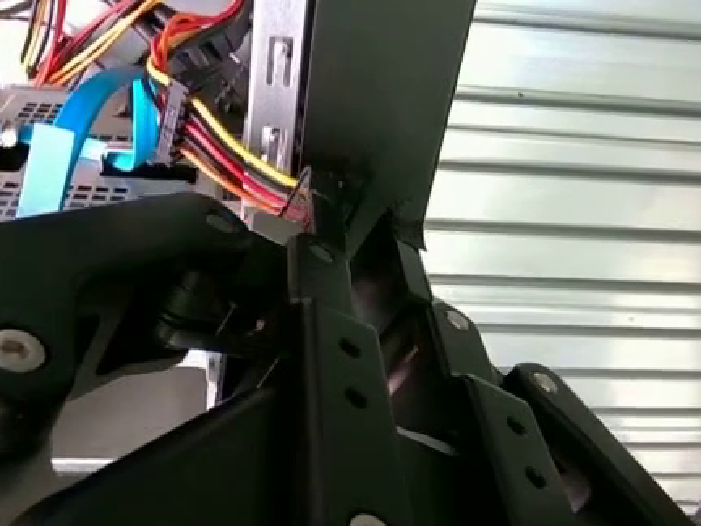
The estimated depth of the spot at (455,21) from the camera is 5.8 in.
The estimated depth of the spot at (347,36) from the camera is 5.7 in.
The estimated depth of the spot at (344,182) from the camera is 6.3 in.
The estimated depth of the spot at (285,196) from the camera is 6.2 in.
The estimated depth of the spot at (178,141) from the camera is 6.0 in.
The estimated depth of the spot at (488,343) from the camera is 17.8 in.
